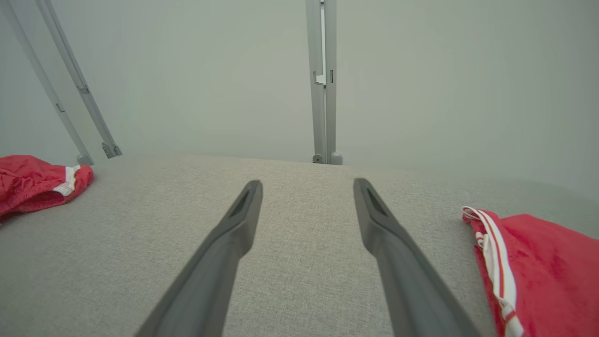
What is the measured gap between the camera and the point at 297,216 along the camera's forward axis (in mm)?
326

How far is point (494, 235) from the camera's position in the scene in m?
0.232

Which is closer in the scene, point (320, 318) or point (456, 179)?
point (320, 318)

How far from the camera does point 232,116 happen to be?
0.819 m

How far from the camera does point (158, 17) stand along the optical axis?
71.6 cm

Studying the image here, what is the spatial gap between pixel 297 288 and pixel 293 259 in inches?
1.38

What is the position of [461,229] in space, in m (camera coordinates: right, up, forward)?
(0.204, -0.078, 0.288)

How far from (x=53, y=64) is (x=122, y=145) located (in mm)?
392

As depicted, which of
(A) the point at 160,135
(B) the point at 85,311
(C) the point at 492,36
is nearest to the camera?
(B) the point at 85,311

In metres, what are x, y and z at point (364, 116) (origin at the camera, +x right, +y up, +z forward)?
(0.197, 0.155, 0.699)

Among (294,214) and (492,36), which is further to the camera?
(492,36)

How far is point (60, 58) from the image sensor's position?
857 millimetres

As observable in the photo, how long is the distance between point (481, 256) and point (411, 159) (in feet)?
1.701

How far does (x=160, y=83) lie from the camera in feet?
2.748

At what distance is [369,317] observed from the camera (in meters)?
0.206

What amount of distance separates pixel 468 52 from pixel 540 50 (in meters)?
0.152

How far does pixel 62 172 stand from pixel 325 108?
25.69 inches

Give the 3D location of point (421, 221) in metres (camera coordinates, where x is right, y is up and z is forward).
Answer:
(0.160, -0.072, 0.303)

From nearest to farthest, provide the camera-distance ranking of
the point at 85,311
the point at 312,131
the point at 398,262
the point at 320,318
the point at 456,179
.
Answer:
the point at 398,262
the point at 320,318
the point at 85,311
the point at 456,179
the point at 312,131

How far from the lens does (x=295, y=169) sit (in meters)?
0.459

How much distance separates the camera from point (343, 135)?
751 millimetres

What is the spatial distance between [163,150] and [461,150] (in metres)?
1.123

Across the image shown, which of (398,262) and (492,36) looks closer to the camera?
(398,262)
